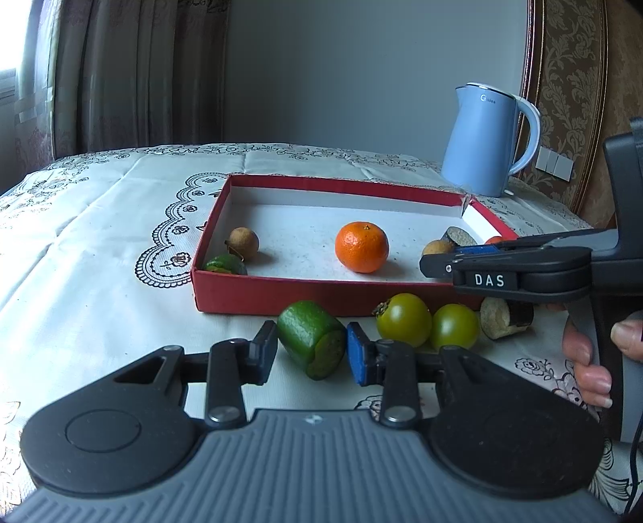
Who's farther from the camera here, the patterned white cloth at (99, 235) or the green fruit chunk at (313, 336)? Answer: the patterned white cloth
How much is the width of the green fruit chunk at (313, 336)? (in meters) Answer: about 0.040 m
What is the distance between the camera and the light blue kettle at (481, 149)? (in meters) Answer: about 0.510 m
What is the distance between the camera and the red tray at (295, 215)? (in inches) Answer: about 12.7 in
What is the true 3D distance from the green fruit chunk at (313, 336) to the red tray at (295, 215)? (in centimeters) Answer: about 20.3 cm
